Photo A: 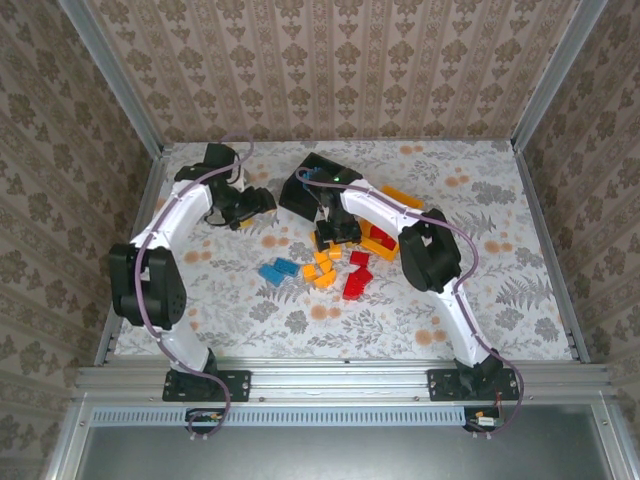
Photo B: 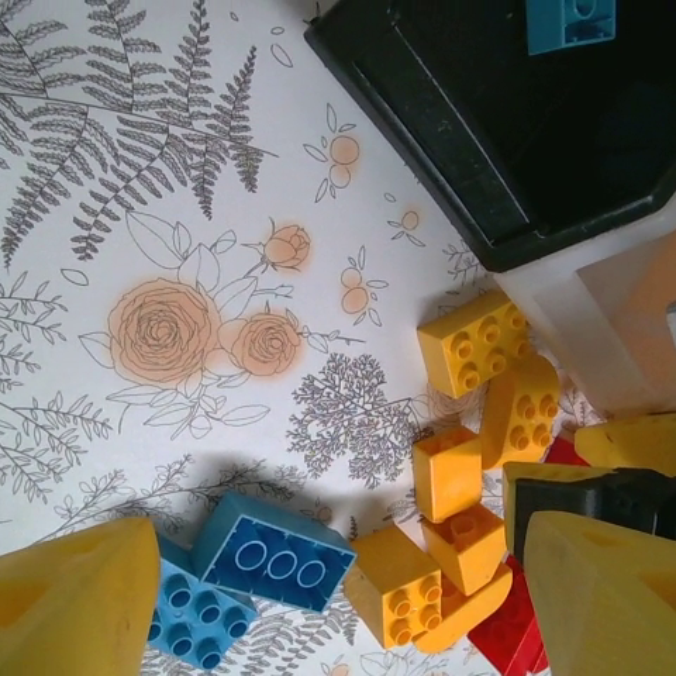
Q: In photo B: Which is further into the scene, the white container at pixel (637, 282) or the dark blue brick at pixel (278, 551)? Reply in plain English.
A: Between the white container at pixel (637, 282) and the dark blue brick at pixel (278, 551), the object deeper in the scene is the white container.
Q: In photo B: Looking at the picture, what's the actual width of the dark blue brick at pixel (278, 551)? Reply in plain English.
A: The real-world width of the dark blue brick at pixel (278, 551) is close to 3.6 cm.
